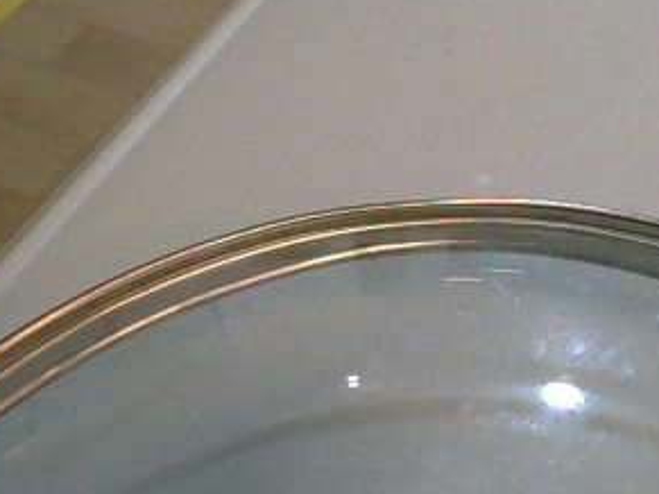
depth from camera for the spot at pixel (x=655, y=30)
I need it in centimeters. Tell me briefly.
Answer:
Looks like 27.0 cm.
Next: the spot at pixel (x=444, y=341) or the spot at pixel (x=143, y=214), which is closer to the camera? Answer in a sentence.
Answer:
The spot at pixel (x=444, y=341) is nearer the lens.
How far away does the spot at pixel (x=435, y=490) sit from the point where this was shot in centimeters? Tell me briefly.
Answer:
16.8 cm from the camera.
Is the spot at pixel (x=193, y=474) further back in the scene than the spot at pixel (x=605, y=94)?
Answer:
no
